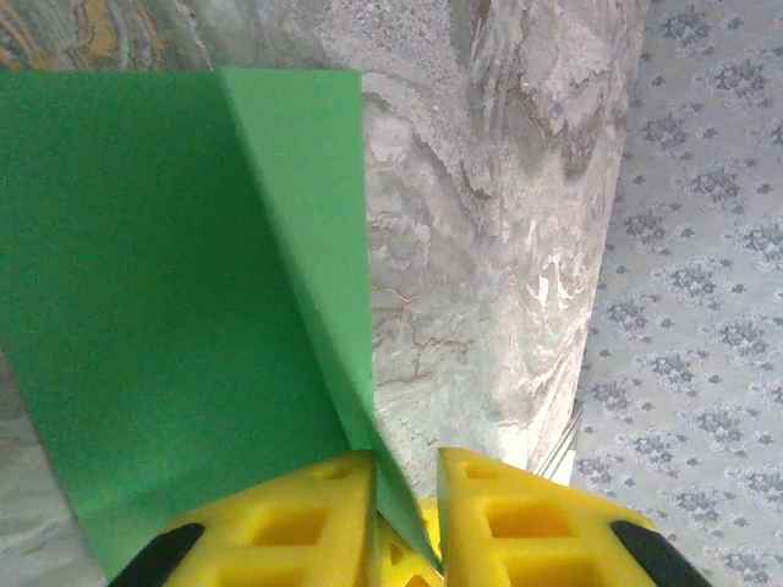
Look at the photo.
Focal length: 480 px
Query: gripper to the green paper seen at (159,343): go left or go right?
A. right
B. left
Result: B. left
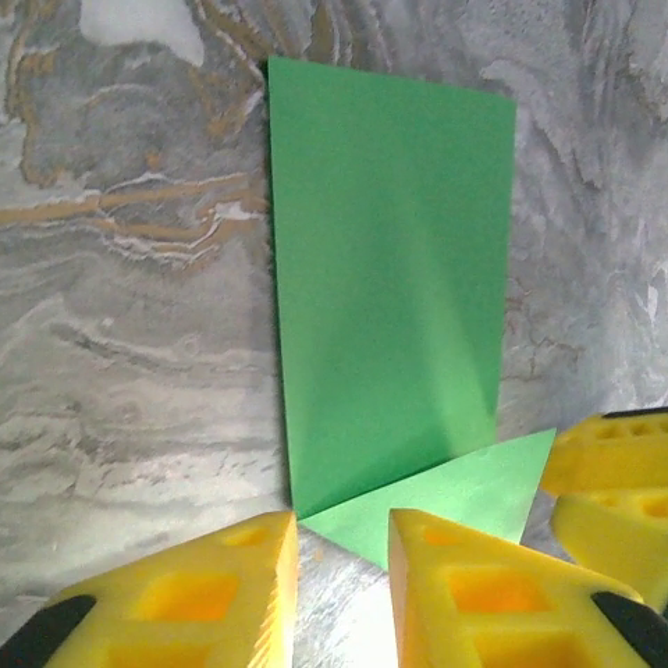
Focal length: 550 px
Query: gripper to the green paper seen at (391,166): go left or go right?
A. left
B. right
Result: B. right
